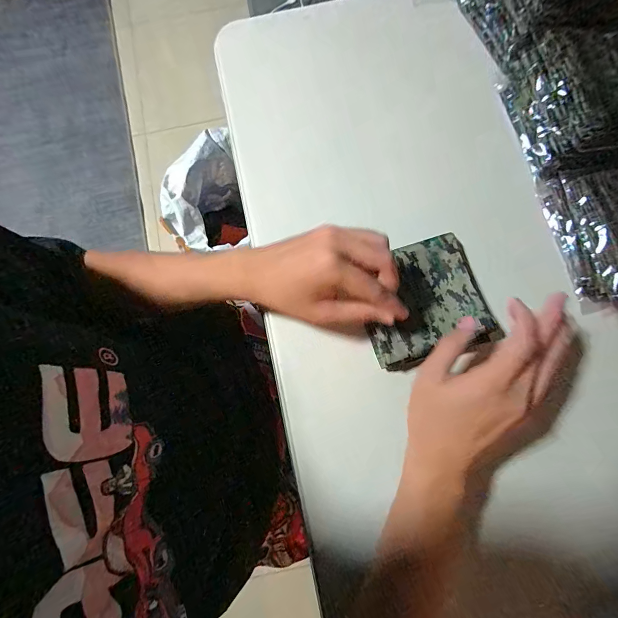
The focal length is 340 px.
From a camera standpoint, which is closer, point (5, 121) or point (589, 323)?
point (589, 323)

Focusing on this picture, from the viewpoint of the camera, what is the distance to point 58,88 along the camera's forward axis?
1334mm

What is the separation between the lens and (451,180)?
429mm

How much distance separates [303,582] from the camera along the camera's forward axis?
612 millimetres

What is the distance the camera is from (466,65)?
1.334ft

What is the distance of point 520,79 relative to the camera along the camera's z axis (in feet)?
1.221

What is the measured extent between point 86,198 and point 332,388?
1266 millimetres

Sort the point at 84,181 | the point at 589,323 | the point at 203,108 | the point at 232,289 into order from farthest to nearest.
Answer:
the point at 203,108, the point at 84,181, the point at 589,323, the point at 232,289

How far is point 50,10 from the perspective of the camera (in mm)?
1378

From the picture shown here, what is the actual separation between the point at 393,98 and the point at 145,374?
48.0cm

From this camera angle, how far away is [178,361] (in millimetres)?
486

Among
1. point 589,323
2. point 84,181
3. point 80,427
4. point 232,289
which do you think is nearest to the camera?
point 80,427

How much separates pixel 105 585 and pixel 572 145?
51.9cm

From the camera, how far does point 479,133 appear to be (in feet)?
1.333

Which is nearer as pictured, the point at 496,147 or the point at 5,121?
the point at 496,147

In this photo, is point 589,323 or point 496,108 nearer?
point 589,323

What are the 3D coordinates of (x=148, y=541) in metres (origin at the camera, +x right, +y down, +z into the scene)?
(-0.113, 0.164, 0.237)

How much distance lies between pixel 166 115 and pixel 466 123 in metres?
1.731

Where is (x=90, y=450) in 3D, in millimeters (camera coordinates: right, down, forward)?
(-139, 91, 216)

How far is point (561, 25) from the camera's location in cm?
34.6

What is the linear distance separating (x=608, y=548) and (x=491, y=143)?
43.5 centimetres

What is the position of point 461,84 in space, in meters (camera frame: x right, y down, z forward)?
(0.181, -0.265, 0.406)

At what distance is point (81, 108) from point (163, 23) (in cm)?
65.5
